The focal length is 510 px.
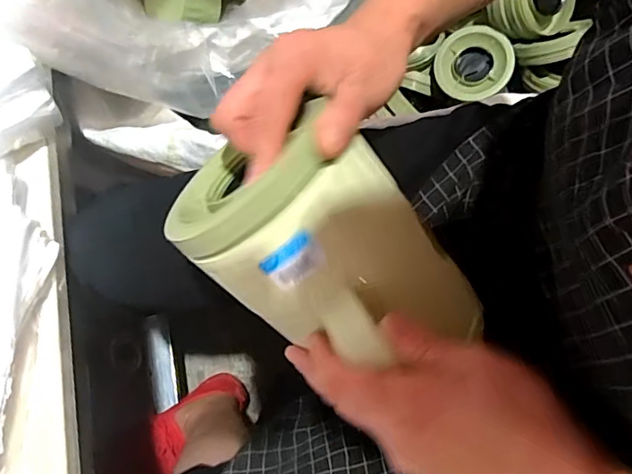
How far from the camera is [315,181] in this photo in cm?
28.0

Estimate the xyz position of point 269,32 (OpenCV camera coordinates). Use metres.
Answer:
(-0.066, -0.290, 0.718)

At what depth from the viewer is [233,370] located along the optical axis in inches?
41.48

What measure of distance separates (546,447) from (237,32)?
619 millimetres

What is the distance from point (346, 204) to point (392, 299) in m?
0.072

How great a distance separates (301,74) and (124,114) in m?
0.439

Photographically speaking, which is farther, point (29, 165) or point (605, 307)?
point (29, 165)

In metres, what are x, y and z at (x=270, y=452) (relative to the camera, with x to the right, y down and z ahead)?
(-0.041, 0.192, 0.461)

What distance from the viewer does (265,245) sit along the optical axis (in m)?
0.283

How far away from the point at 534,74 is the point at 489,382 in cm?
75.9

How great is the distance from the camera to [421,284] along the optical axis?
345 mm

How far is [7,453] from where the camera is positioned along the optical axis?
1.321 ft

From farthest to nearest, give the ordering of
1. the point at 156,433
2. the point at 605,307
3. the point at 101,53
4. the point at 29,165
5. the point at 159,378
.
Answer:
the point at 159,378 → the point at 156,433 → the point at 101,53 → the point at 29,165 → the point at 605,307

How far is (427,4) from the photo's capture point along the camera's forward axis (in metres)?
0.338

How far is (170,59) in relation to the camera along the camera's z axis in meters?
0.638

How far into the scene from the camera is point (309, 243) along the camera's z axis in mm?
285

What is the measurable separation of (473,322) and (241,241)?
7.41 inches

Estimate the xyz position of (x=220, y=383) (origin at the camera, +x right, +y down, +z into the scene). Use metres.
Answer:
(-0.162, 0.246, 0.865)

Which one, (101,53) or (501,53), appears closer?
(101,53)

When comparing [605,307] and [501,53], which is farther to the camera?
[501,53]

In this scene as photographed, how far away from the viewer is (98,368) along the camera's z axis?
1012mm

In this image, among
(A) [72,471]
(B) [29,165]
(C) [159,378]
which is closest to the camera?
(A) [72,471]

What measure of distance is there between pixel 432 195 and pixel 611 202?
22.9 centimetres
